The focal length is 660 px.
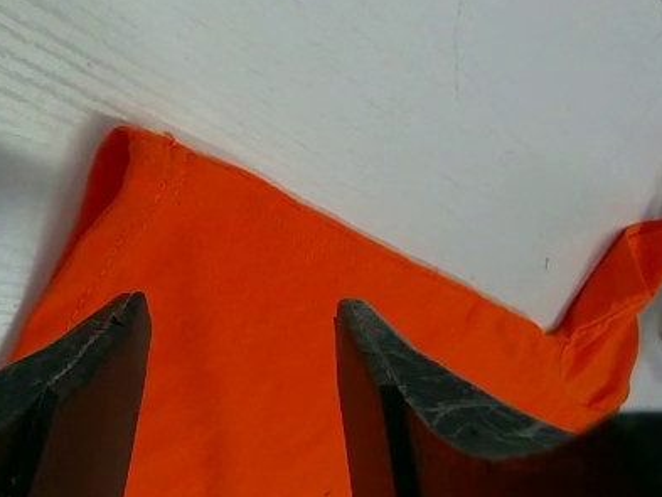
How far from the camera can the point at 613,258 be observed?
485 mm

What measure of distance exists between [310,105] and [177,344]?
92 mm

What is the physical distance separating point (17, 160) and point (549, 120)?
0.285 m

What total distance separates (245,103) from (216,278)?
5.7 centimetres

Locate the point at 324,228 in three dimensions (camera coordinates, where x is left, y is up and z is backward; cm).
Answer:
(0.3, 0.7, -24.6)

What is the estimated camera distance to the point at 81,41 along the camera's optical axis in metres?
0.159

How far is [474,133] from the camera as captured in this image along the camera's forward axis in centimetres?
31.1

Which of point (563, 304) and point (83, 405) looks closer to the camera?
point (83, 405)

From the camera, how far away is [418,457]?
2.81 inches

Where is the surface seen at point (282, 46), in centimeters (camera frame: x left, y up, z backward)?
(1.6, 6.4, -20.8)

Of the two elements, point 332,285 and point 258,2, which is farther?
point 332,285

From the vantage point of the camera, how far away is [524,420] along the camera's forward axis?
0.273 feet

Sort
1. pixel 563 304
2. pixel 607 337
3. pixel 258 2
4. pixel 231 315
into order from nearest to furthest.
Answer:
pixel 258 2
pixel 231 315
pixel 563 304
pixel 607 337

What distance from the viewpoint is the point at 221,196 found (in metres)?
0.202

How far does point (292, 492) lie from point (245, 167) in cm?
16.0

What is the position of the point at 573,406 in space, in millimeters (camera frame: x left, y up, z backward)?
(-188, -124, -537)

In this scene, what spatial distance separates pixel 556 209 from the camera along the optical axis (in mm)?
407

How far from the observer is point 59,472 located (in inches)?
3.39

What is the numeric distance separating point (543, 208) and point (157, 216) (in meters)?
0.269

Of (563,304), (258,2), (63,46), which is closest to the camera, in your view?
(63,46)

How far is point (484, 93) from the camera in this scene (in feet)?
0.999

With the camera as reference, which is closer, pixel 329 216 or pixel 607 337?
pixel 329 216

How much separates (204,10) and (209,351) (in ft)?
0.363
